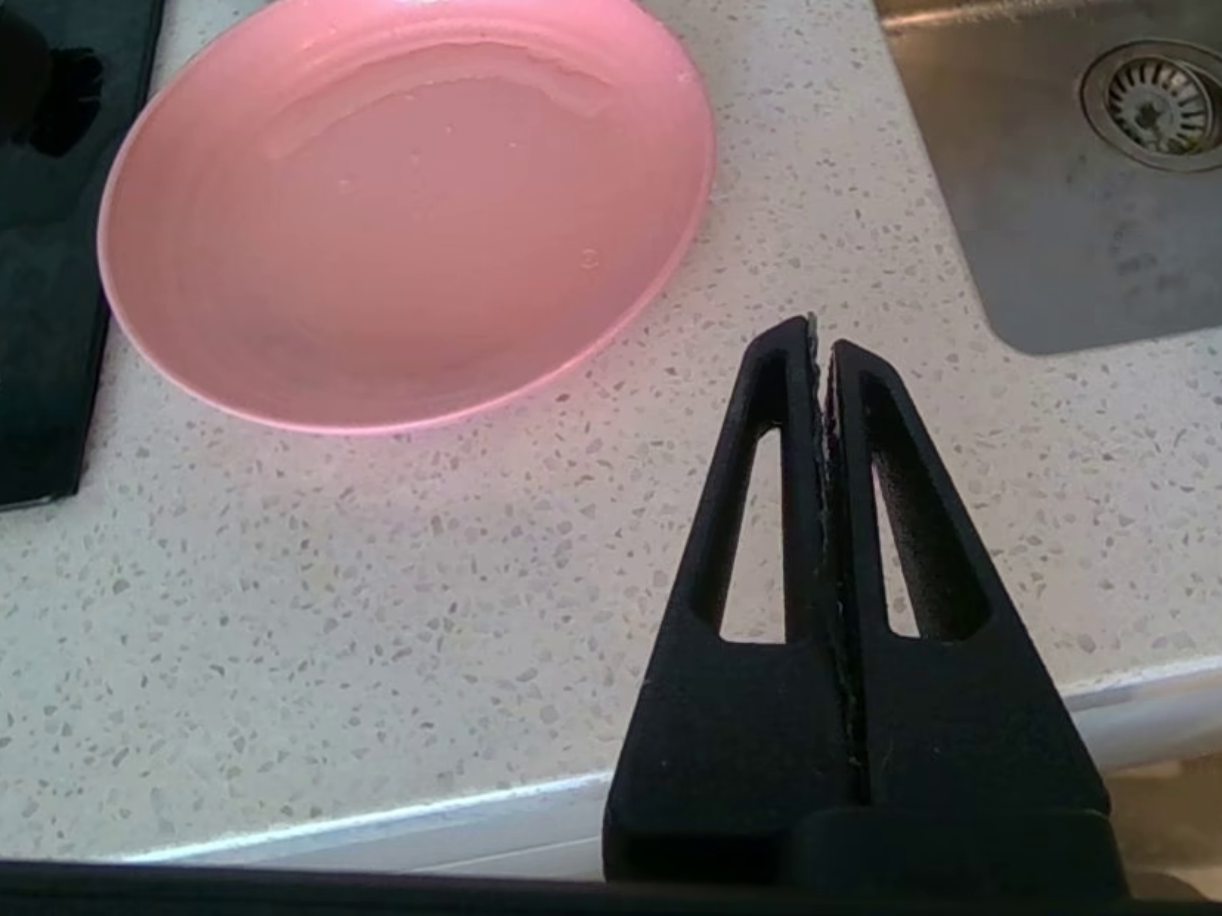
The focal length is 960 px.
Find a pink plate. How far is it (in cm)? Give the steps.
Position in the image: (407, 186)
Edges: (108, 293), (706, 94)
Size in the image = √((706 − 108)² + (293 − 94)²) = 630 px
Actual size ≈ 20.6 cm
Depth = focal length × actual size ÷ size in the image = 960 × 20.6 ÷ 630 = 31.4 cm
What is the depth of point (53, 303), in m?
0.33
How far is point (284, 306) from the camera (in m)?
0.32
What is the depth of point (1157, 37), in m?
0.65
